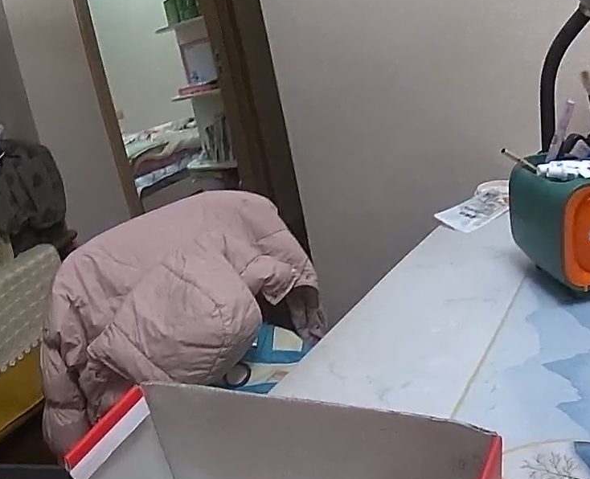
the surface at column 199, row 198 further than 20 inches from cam yes
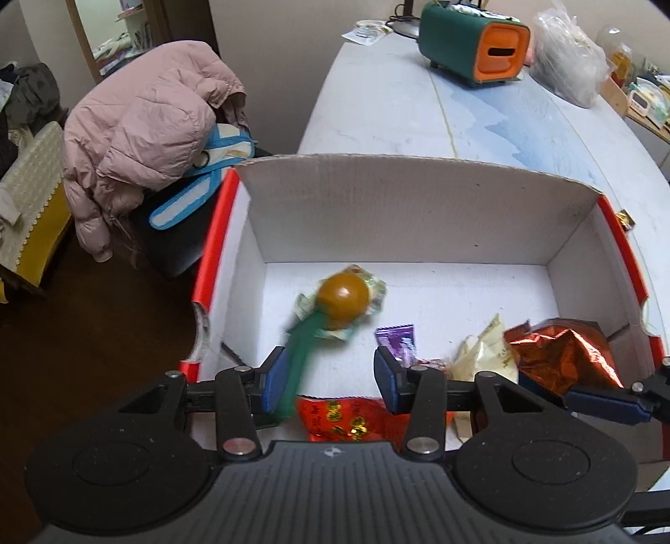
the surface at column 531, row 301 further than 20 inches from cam no
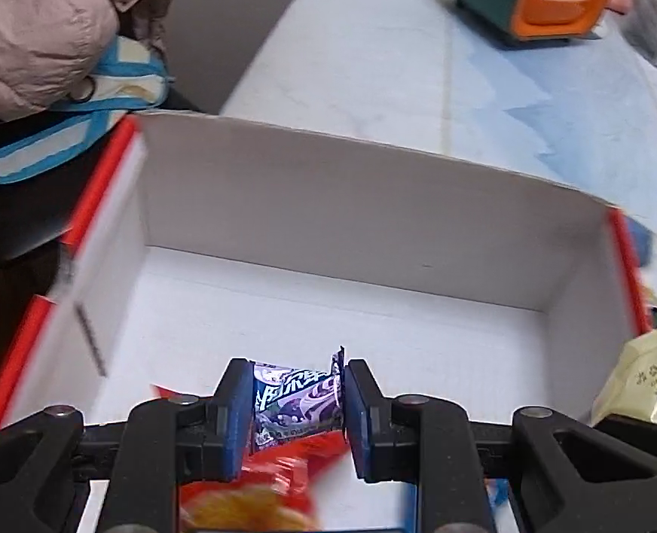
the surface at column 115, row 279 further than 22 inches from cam no
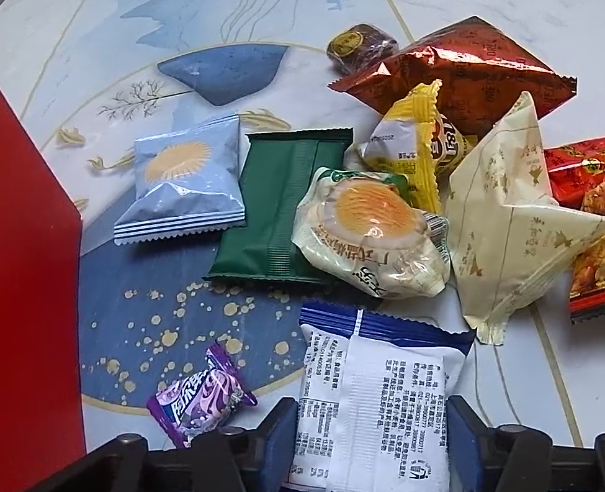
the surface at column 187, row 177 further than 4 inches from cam yes
